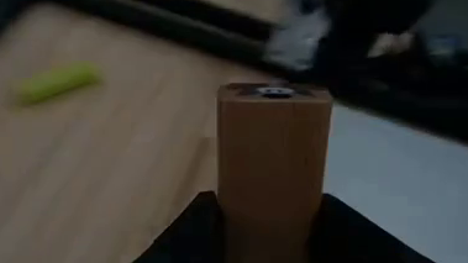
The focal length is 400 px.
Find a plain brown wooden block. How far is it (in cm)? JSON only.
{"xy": [274, 122], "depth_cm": 8.7}
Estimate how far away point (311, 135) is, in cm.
8.8
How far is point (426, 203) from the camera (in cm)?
33.9
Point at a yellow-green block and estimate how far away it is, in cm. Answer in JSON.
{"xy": [69, 78], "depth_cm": 39.9}
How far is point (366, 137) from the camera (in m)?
0.335
